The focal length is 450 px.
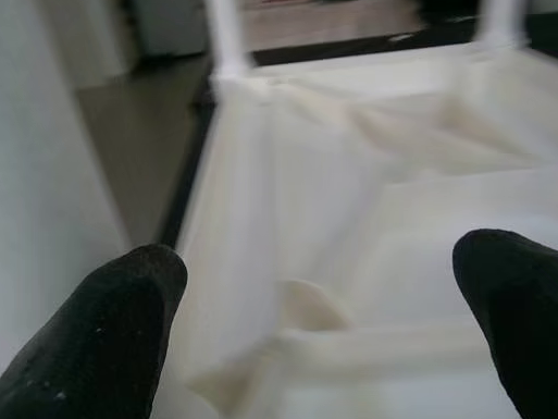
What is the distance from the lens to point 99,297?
0.233 feet

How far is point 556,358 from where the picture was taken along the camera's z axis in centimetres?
6.7

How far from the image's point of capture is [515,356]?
0.249ft

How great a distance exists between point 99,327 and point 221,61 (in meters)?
0.465

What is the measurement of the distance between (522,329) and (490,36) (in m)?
0.503

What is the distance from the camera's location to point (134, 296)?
0.247 feet

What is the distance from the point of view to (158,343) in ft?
0.270

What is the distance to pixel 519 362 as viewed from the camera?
0.246 feet

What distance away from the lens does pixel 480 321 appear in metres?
0.092

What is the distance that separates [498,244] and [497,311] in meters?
0.015

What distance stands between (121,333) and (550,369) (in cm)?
6.8

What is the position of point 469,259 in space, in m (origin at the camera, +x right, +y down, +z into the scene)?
(0.042, 0.011, 0.096)

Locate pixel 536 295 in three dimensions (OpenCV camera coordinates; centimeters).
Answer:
(4.3, 1.4, 7.1)

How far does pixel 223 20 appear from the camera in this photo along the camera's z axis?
466mm

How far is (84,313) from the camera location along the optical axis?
2.67 inches

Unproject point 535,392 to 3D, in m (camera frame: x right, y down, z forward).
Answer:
(0.042, 0.030, 0.070)
